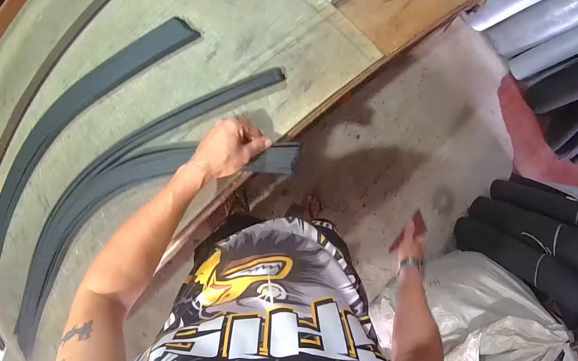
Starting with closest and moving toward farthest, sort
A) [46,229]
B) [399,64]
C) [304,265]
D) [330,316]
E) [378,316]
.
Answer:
1. [330,316]
2. [304,265]
3. [46,229]
4. [378,316]
5. [399,64]

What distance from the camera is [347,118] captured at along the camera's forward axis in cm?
132.1

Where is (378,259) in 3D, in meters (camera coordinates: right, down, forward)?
(0.473, 0.401, 1.371)

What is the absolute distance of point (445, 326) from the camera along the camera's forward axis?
0.830m

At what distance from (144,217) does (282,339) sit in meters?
0.234

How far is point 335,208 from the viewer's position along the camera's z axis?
1332 mm

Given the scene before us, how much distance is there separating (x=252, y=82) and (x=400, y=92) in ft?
3.654

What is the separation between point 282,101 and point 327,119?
85.3 centimetres

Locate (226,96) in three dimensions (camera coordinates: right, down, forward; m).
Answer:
(-0.109, -0.154, 0.479)

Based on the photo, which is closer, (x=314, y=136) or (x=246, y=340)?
(x=246, y=340)

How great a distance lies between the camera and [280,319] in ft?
0.750

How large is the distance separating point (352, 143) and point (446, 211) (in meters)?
0.641

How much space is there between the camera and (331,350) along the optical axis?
0.663 ft

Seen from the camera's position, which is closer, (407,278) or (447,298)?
(407,278)

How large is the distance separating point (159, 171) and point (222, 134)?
7.83 inches

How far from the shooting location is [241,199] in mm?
1320

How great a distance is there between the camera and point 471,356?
2.090 ft

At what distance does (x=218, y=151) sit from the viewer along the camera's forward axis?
15.15 inches

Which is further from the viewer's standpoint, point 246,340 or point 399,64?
point 399,64

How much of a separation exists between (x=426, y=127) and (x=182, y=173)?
4.396ft

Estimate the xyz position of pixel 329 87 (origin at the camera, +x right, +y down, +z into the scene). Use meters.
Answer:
(0.075, -0.172, 0.491)

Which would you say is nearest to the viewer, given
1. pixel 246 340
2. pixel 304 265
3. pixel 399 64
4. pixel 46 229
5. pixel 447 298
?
pixel 246 340

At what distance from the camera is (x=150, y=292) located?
4.107ft
